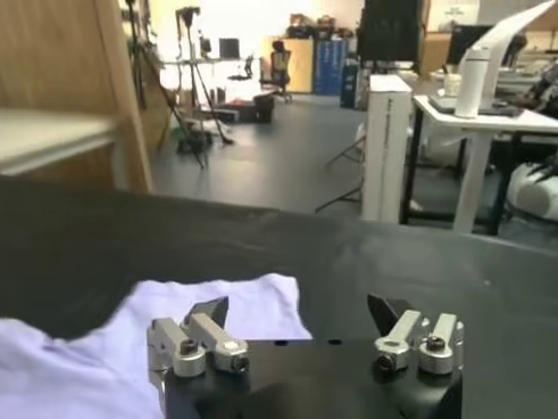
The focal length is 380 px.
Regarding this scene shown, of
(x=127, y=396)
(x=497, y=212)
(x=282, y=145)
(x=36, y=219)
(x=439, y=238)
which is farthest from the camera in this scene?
(x=282, y=145)

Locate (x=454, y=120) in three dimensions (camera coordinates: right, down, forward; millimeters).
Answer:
(518, -263, 1101)

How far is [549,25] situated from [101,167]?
6354mm

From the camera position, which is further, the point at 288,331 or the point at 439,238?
the point at 439,238

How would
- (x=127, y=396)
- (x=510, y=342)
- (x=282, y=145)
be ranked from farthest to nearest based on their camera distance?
(x=282, y=145) → (x=510, y=342) → (x=127, y=396)

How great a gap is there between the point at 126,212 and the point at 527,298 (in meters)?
0.483

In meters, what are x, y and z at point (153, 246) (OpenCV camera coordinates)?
(-0.145, 0.043, 0.435)

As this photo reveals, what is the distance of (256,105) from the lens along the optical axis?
5150mm

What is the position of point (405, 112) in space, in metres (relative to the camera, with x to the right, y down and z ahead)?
(0.363, -0.279, 1.076)

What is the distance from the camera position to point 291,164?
3.439m

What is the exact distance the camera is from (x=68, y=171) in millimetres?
1263

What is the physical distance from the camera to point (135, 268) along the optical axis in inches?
15.56

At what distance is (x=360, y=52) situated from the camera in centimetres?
195.2

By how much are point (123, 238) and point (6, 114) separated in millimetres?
1111

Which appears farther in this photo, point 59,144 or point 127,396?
point 59,144

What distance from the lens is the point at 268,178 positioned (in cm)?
312.9

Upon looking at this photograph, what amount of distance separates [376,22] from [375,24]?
11 millimetres

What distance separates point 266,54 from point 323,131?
2.389 meters

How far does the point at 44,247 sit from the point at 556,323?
20.72 inches

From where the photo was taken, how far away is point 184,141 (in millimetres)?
3863

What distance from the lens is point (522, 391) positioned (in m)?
0.256

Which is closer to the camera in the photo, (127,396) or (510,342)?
(127,396)

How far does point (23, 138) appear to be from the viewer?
0.946 metres
